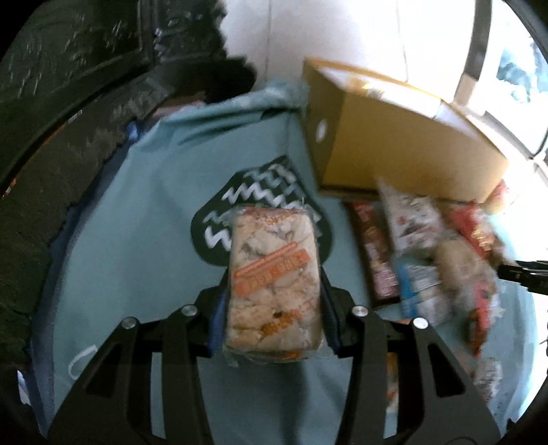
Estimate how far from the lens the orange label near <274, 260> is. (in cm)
~10.2 cm
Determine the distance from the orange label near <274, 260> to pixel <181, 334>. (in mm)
~56 mm
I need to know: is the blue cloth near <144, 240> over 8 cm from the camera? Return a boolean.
True
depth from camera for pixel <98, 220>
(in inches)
~6.2 in
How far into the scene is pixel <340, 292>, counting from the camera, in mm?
~92 mm
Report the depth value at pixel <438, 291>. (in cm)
~14.0 cm
